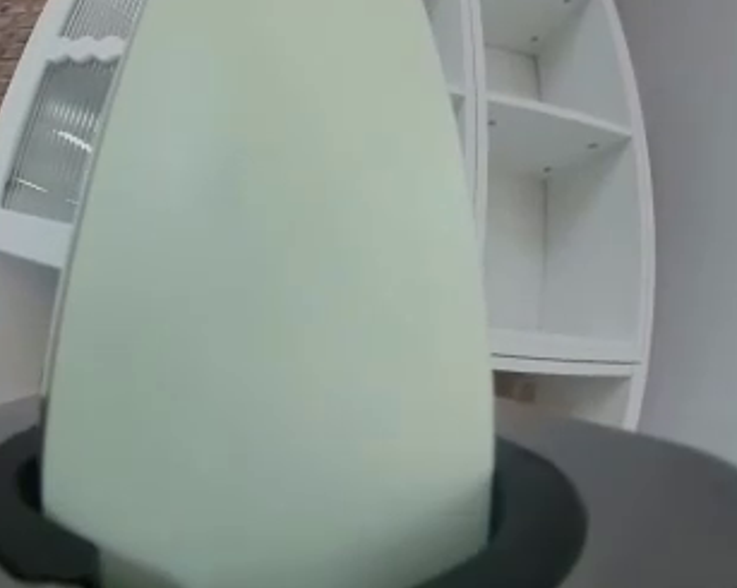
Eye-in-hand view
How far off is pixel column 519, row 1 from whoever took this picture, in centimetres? 57.9
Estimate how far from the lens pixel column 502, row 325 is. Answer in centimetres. 73.0
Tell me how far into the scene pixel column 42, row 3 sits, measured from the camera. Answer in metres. 0.557
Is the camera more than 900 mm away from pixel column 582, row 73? no
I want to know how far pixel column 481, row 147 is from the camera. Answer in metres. 0.456
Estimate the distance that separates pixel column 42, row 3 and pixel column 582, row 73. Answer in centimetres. 144.3
